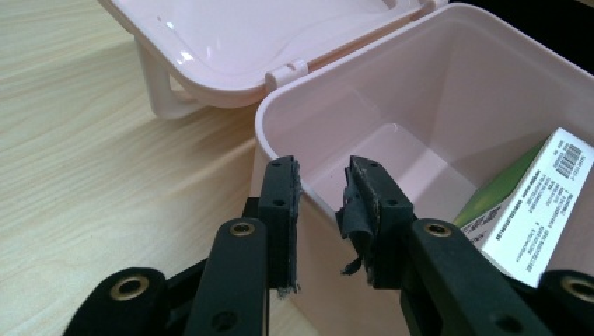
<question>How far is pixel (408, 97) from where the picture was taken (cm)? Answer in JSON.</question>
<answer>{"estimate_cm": 28.5}</answer>
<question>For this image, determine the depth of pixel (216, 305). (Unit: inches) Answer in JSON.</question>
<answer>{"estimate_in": 2.0}</answer>
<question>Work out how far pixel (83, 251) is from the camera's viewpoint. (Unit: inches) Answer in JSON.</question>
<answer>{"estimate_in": 7.7}</answer>
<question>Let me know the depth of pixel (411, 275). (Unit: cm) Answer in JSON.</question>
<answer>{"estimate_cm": 7.3}</answer>
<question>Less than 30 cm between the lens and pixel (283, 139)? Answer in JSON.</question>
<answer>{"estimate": true}</answer>
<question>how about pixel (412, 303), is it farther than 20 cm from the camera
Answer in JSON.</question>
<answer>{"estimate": false}</answer>
